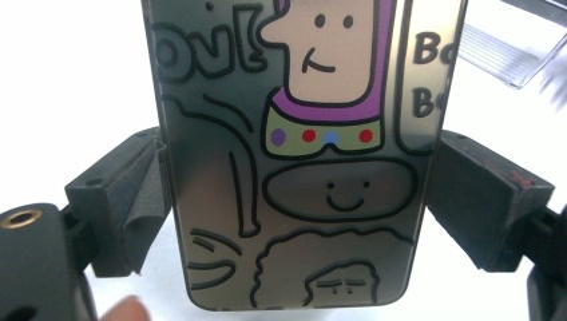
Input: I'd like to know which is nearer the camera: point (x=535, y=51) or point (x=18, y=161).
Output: Point (x=18, y=161).
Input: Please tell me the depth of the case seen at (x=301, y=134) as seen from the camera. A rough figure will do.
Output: 7 centimeters.
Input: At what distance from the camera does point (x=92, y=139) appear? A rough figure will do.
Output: 17 centimeters.
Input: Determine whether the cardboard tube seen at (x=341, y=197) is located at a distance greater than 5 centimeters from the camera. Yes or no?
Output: Not found.
